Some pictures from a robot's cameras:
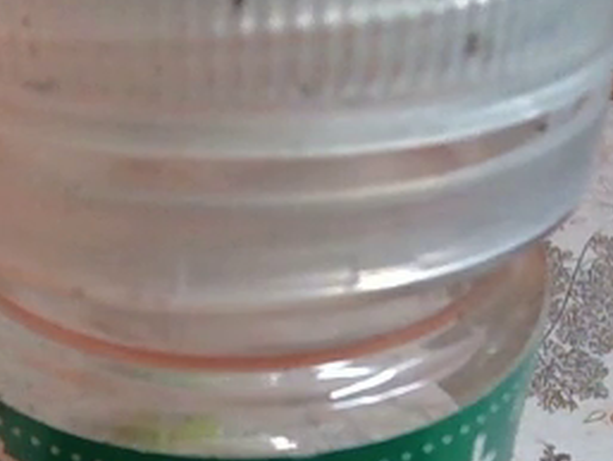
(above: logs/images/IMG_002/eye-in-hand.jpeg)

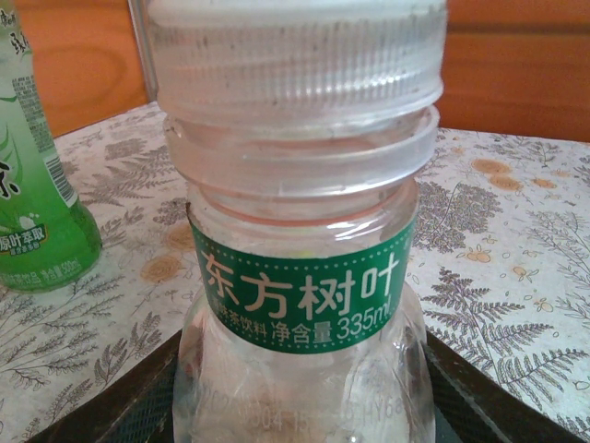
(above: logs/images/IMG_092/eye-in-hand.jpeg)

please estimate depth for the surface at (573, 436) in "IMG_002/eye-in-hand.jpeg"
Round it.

10in

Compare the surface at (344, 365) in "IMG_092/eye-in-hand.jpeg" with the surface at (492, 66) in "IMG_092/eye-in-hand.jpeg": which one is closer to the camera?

the surface at (344, 365) in "IMG_092/eye-in-hand.jpeg"

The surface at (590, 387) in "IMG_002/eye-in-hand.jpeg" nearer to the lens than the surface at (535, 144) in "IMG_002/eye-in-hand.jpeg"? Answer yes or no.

no

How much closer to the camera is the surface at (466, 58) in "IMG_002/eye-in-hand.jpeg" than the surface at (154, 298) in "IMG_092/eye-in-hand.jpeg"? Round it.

7in

